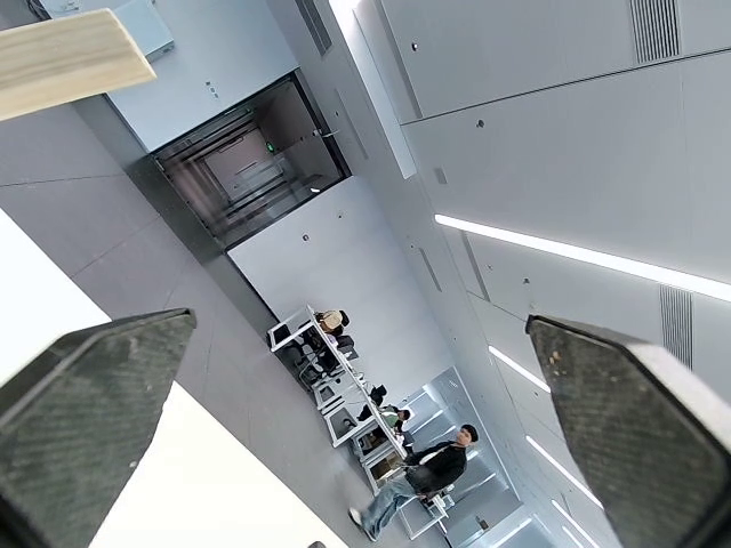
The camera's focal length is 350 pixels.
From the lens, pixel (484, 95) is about 1935 millimeters away.
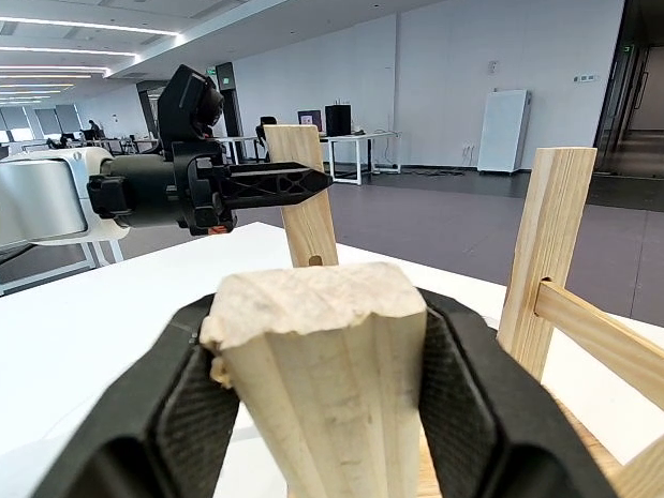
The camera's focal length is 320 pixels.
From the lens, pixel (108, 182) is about 207 millimeters away.
